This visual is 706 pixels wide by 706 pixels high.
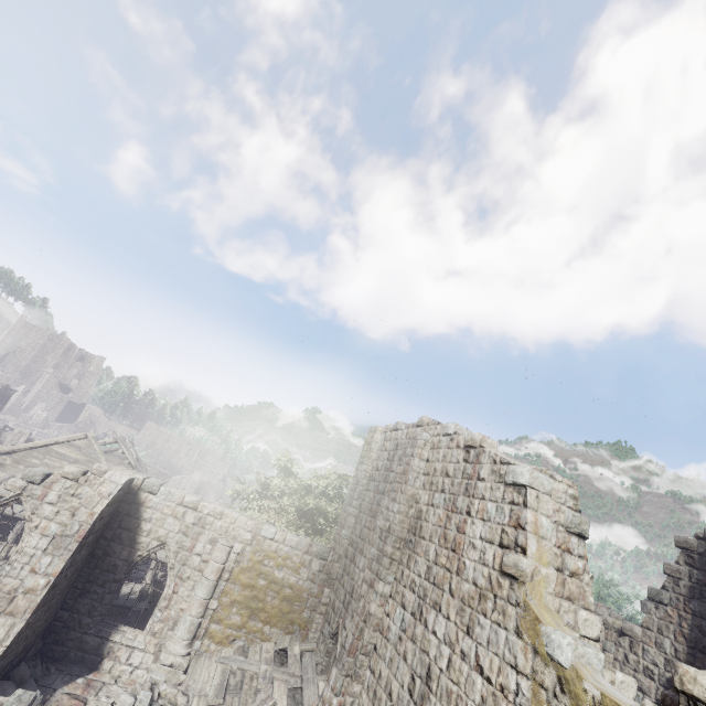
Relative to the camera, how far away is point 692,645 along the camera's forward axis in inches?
444

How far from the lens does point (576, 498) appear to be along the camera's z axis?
8562mm

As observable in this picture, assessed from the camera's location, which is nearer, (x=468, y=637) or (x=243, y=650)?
(x=468, y=637)

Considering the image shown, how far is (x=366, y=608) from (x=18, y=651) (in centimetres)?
1017

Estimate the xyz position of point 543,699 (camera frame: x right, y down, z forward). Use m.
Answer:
(3.13, 5.70, 5.80)

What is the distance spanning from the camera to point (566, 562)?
8016 millimetres

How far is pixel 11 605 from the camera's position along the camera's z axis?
9.73 metres

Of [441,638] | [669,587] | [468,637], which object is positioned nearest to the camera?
[468,637]

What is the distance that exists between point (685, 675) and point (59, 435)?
91.7 m

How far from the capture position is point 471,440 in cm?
1062

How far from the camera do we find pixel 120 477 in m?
12.9

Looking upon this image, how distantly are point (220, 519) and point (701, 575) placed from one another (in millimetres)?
17439

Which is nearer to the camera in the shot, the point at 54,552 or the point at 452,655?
the point at 452,655

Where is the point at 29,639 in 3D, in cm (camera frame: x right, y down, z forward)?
(-976, 863, 1064)

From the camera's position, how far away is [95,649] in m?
12.4

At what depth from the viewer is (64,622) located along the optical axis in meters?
12.2

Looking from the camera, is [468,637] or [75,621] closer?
[468,637]

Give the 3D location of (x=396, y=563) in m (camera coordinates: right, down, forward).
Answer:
(1.40, 6.77, 11.38)

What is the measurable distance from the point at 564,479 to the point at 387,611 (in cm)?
665

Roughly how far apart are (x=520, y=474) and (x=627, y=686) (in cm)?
490

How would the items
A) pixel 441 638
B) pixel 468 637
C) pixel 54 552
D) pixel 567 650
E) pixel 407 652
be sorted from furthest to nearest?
pixel 54 552
pixel 407 652
pixel 441 638
pixel 468 637
pixel 567 650

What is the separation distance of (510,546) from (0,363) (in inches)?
4308

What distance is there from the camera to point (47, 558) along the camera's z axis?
34.4 feet
